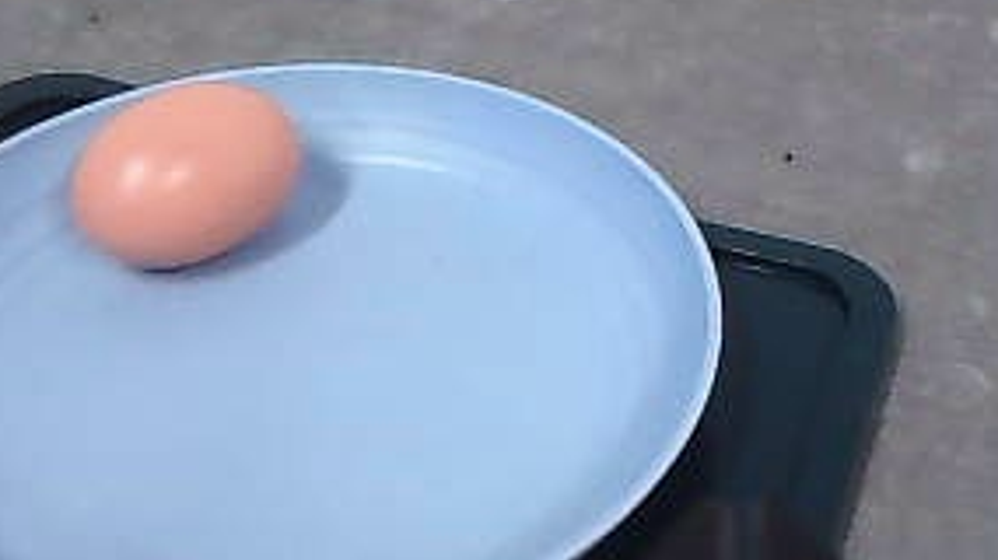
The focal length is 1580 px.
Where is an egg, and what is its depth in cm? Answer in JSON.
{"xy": [187, 173], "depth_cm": 38.5}
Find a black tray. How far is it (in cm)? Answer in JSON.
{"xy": [786, 432], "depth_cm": 38.3}
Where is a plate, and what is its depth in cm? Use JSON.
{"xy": [295, 453], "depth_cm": 36.1}
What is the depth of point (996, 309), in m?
0.430
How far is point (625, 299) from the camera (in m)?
0.398
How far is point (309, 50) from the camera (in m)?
0.502
